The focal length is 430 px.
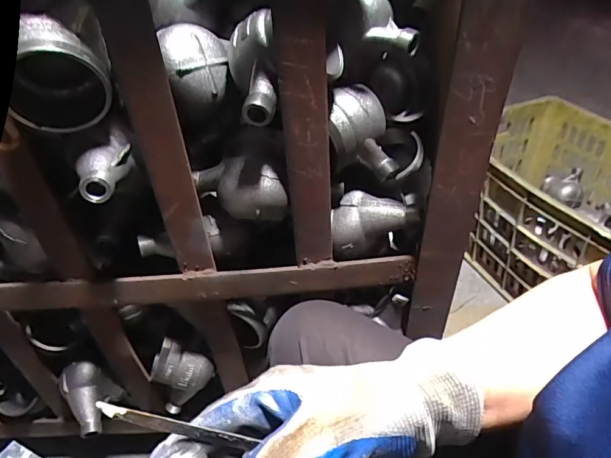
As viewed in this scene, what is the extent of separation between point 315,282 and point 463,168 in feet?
0.657

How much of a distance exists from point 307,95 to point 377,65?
162 mm

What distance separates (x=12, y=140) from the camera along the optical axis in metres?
0.374

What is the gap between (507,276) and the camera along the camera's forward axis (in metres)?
1.014

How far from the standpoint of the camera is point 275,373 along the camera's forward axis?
246 mm

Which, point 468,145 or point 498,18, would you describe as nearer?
point 498,18

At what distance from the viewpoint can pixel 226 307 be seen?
0.520 m

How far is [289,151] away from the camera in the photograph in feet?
1.273

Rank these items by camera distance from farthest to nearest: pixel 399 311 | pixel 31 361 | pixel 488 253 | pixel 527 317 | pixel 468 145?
pixel 488 253 > pixel 31 361 > pixel 399 311 > pixel 468 145 > pixel 527 317

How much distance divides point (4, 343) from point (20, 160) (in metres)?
0.303

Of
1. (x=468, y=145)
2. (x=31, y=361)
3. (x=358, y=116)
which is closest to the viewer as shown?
(x=468, y=145)

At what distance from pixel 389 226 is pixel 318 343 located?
0.143 metres

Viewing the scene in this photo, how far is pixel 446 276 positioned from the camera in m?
0.491

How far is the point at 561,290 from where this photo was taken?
0.325 m

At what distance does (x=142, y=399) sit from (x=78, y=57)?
20.83 inches

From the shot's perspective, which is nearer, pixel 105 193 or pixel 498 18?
pixel 498 18

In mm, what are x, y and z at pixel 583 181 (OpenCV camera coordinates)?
(727, -123, 1118)

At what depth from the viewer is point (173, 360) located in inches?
23.05

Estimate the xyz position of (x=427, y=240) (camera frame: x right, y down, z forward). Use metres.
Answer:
(0.127, 0.012, 0.447)

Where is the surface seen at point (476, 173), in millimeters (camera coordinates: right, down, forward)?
(159, -52, 400)

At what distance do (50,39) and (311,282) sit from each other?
12.89 inches

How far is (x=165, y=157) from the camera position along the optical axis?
38.4cm

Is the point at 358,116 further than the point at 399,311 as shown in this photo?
No
